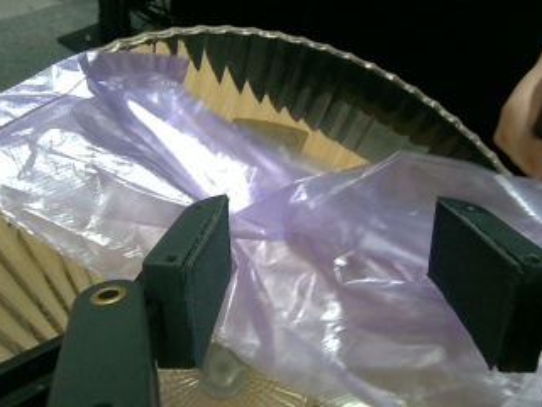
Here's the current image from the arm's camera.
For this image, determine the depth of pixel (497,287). 6.7 cm.
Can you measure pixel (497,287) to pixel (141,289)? 6.7 cm.
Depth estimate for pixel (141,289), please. 6.8 cm.
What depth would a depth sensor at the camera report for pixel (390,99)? 19.8 cm.
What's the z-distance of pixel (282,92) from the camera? 20.8 cm.
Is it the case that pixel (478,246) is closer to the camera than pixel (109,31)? Yep.
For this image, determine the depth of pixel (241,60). 19.0 cm.
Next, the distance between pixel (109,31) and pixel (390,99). 162.4 cm.
